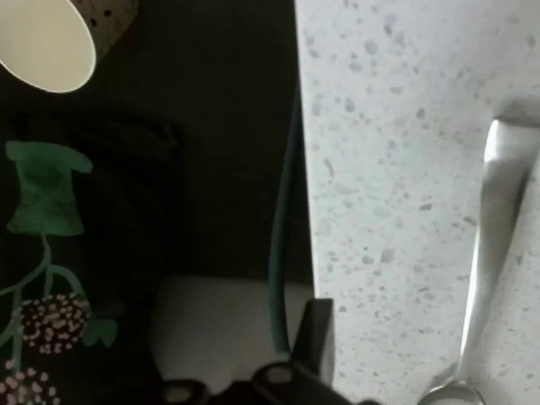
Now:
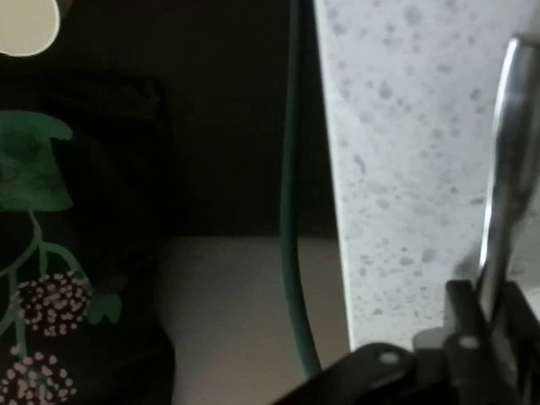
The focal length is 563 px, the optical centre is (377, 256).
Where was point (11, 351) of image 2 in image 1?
[6, 365]
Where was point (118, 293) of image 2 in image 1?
[115, 319]
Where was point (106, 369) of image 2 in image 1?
[93, 391]
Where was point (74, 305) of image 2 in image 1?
[72, 326]
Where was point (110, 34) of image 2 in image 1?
[138, 82]
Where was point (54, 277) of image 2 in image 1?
[57, 297]
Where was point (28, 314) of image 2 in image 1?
[27, 331]
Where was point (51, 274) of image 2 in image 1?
[54, 295]
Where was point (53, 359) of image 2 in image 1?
[44, 376]
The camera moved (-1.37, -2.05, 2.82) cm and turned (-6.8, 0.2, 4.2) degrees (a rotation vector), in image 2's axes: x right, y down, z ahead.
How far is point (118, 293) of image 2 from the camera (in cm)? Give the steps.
Same point in image 1: (115, 319)
Lens distortion: small
Without the rotation = (115, 319) rotated by (6.8, -0.2, -4.2) degrees = (118, 271)
Disparity in y = 271 - 293 = -22 px
Pixels from centre = 271 - 256 = 15 px
Depth = (focal length * move down - pixels from centre * move ahead) / disparity = (563 * (-2.05) - 15 * 2.82) / (-22) = (-1154.15 - 42.3) / (-22) = -1196.45 / (-22) = 54.4 cm
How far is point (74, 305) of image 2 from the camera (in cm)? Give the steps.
Same point in image 1: (72, 326)
Lens distortion: small
Without the rotation = (72, 326) rotated by (6.8, -0.2, -4.2) degrees = (76, 281)
Disparity in y = 281 - 305 = -24 px
Pixels from centre = 281 - 256 = 25 px
Depth = (focal length * move down - pixels from centre * move ahead) / disparity = (563 * (-2.05) - 25 * 2.82) / (-24) = (-1154.15 - 70.5) / (-24) = -1224.65 / (-24) = 51.0 cm
